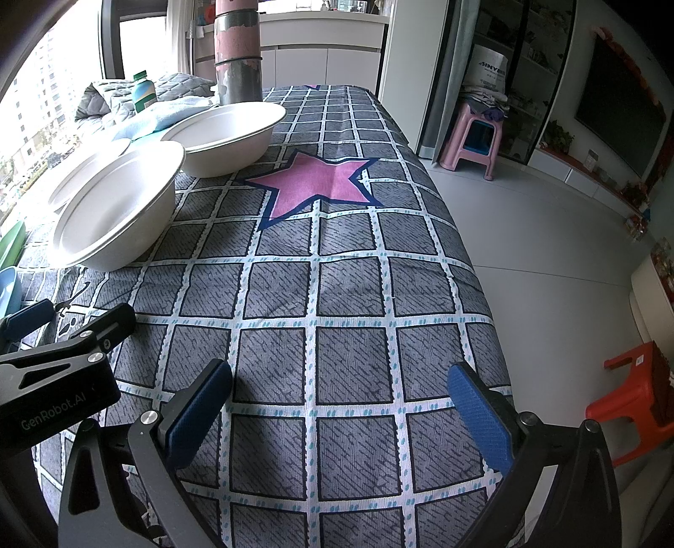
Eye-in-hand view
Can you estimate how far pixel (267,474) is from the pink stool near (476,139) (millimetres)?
Looks like 1884mm.

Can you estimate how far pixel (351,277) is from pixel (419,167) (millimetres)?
Looks like 150mm.

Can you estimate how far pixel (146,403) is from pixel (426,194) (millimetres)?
Looks like 230mm.

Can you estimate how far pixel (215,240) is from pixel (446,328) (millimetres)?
Looks like 147mm.

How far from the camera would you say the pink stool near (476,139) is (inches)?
The camera is 52.8in from the pink stool near (476,139).

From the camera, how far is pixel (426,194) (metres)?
It's 0.189m away.

